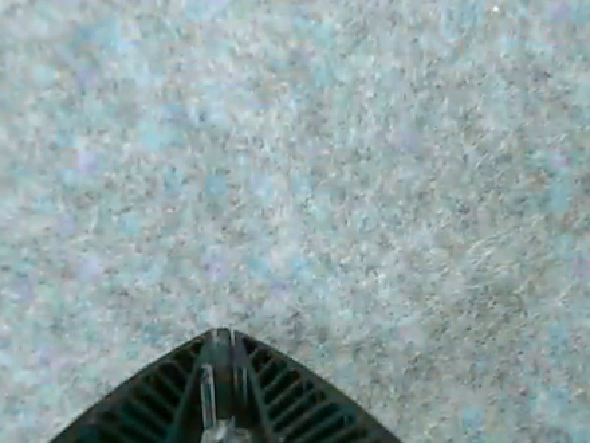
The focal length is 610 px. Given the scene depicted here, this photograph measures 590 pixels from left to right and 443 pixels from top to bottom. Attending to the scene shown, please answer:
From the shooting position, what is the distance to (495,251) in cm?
15.3

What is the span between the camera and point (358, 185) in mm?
146

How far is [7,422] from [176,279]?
5.0cm

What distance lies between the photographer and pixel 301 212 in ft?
0.47

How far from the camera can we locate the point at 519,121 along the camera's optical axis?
15.2cm

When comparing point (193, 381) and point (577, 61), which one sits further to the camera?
point (577, 61)

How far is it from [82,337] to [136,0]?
7.7cm

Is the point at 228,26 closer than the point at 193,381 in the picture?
No

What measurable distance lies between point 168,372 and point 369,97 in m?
0.08

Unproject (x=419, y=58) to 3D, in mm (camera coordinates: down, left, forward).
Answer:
(-38, -29, 147)

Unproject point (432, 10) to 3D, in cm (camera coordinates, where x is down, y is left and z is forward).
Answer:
(-4.9, -3.2, 14.7)

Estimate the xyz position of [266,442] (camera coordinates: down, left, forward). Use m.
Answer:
(0.035, 0.005, 0.095)

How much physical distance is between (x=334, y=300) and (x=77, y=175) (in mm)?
66

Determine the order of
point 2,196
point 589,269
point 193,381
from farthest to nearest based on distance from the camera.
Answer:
point 589,269 > point 2,196 > point 193,381

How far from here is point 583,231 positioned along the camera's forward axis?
0.513ft

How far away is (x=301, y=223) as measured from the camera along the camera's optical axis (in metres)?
0.14

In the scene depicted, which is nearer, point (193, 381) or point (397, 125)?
point (193, 381)

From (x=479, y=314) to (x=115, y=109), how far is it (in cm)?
10.0

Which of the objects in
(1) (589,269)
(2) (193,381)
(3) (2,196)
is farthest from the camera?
(1) (589,269)

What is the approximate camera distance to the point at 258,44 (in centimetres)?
14.0

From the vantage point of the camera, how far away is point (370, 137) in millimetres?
146

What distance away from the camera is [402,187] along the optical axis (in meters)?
0.15

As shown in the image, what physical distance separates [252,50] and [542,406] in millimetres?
113
